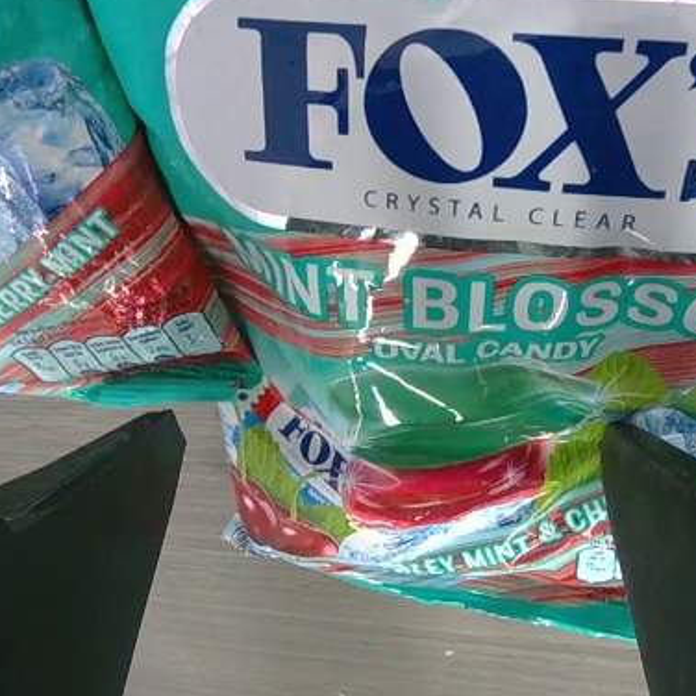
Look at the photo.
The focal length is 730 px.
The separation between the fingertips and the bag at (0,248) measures 3.1 in.
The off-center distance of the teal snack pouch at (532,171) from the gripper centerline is 0.8 in to the right.
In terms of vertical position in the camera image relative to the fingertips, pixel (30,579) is further down.
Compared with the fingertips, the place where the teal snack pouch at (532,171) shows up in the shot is higher.
